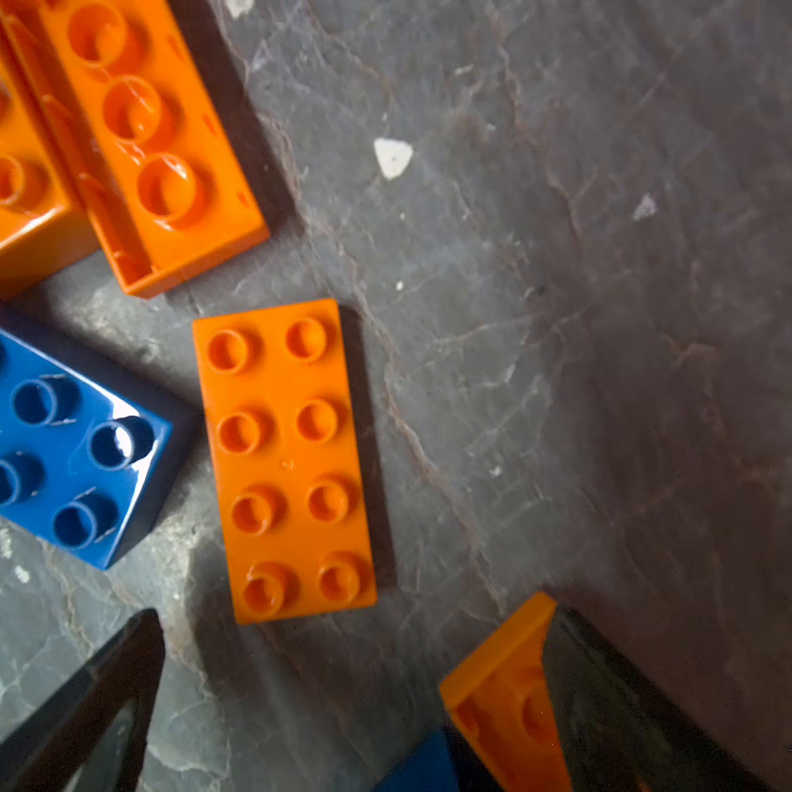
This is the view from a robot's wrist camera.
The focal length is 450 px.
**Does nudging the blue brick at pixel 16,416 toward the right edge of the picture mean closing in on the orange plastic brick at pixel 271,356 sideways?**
yes

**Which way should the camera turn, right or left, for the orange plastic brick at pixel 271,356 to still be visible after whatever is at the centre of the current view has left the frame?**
left

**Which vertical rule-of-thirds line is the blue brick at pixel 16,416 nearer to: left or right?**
left

